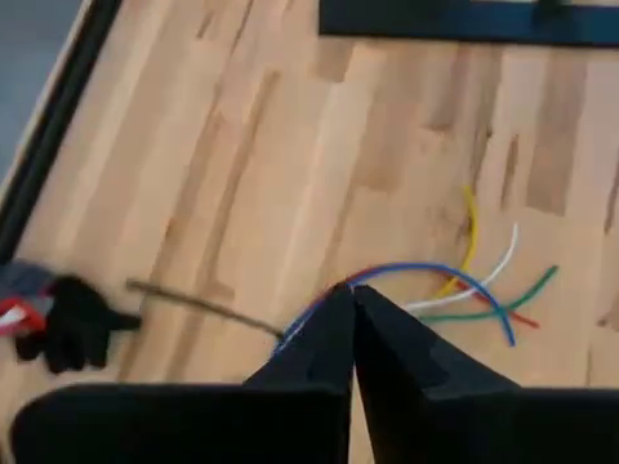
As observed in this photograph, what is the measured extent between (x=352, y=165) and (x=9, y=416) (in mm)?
410

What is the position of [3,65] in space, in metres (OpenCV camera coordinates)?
(-1.043, -0.568, 1.407)

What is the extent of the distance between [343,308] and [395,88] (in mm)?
433

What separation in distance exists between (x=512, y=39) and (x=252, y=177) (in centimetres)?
34.5

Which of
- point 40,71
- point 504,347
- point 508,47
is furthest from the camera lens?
point 40,71

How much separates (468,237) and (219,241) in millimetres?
258

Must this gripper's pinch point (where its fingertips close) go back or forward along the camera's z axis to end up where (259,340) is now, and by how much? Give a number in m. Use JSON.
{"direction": "forward", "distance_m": 0.296}

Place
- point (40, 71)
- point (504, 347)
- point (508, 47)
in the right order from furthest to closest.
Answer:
point (40, 71) > point (508, 47) > point (504, 347)

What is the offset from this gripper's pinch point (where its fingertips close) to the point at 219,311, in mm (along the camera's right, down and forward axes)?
(-98, 58, 301)

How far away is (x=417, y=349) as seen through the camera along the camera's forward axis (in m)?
0.070

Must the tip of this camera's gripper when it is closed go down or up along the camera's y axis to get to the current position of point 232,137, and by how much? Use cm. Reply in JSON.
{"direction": "up", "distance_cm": 12.3}

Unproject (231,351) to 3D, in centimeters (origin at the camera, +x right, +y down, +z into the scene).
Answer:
(-7.6, 11.5, 40.2)

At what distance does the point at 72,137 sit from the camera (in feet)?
1.466

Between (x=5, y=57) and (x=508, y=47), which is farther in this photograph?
(x=5, y=57)

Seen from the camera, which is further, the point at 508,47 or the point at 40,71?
the point at 40,71

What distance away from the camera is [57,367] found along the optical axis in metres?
0.356

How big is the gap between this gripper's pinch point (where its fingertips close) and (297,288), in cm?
31.2

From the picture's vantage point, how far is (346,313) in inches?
3.40

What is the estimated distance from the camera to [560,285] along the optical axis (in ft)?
1.402

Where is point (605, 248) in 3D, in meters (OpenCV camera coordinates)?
(0.313, 0.017, 0.438)

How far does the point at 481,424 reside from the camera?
4.0cm

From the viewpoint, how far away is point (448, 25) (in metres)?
0.485

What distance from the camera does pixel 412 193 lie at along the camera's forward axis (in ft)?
1.461

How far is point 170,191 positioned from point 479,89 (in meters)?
0.361

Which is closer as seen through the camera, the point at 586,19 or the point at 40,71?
the point at 586,19

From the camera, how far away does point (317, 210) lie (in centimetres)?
43.8

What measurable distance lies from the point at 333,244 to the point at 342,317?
1.136 ft
